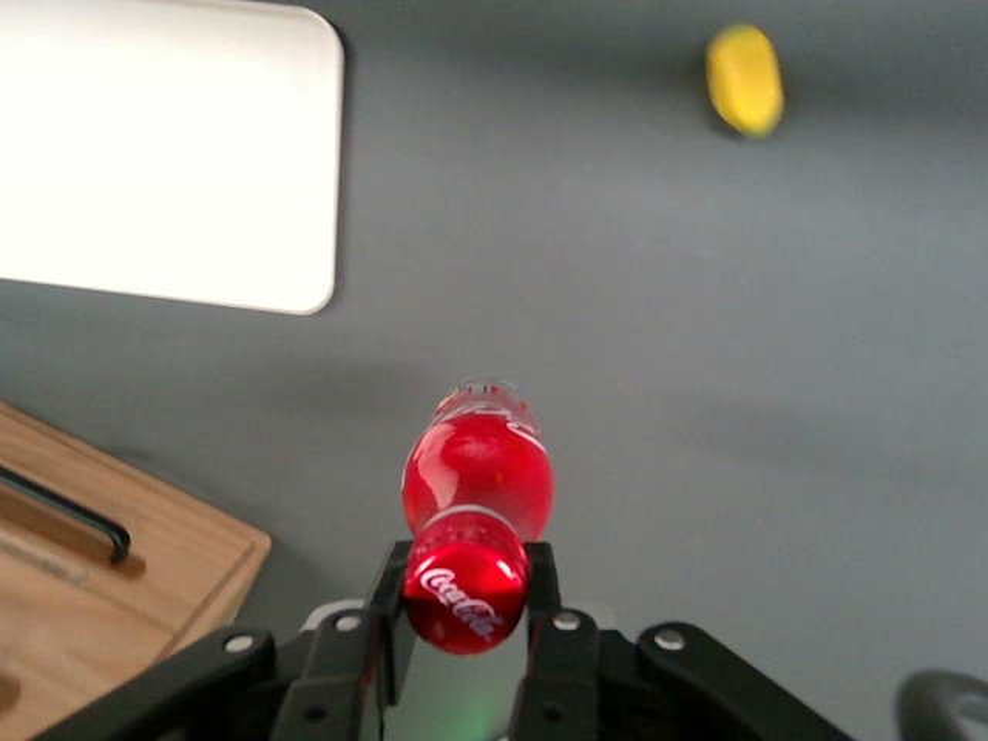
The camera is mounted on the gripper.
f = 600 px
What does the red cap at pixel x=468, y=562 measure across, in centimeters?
2.5 cm

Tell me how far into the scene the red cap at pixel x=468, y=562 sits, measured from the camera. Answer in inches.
4.7 in

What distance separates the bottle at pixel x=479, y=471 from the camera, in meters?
0.167 m

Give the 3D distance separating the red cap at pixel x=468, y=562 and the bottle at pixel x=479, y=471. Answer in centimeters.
4.8 cm

